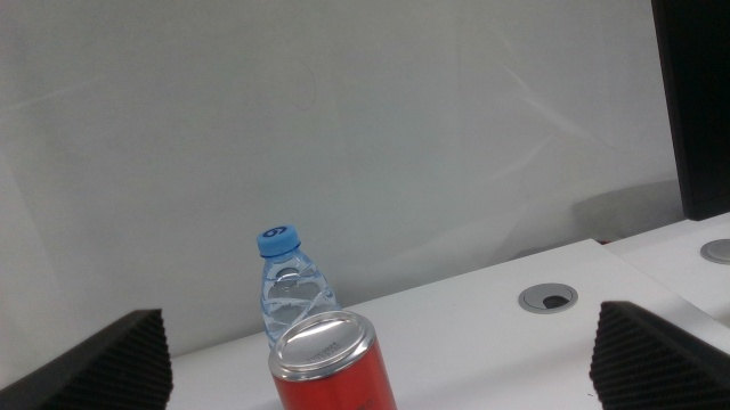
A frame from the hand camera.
Would a leftward move of the gripper carry it away from the bottle?
(A) Yes
(B) No
Answer: B
The location of the can near [325, 358]: how do I move the bottle near [298, 295] there, using the camera's left/right, up/down and forward/back?
(A) 3 centimetres to the right, 2 centimetres down and 11 centimetres back
(B) 3 centimetres to the left, 2 centimetres down and 11 centimetres back
Answer: A
